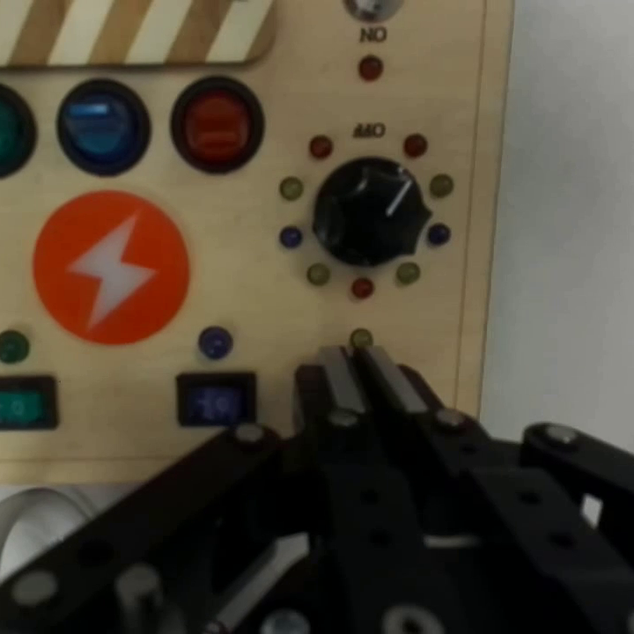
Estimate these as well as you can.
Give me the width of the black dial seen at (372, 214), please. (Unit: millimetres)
26 mm.
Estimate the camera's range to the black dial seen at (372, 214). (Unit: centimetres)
14.6 cm.
